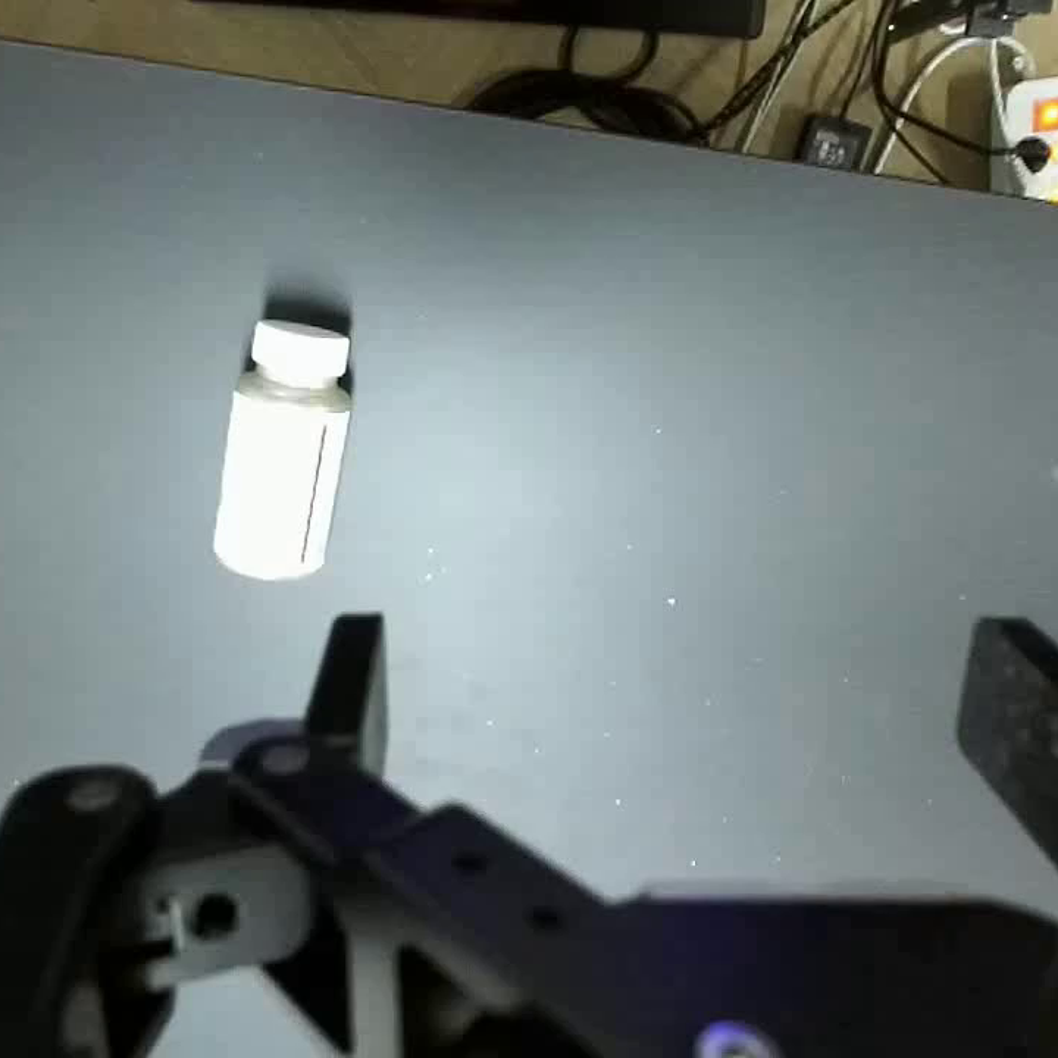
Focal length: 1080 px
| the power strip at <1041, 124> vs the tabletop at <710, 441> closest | The tabletop |
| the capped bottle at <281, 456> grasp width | 50 mm |
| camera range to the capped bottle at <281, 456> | 466 mm |
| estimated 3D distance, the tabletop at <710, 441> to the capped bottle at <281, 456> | 201 mm |
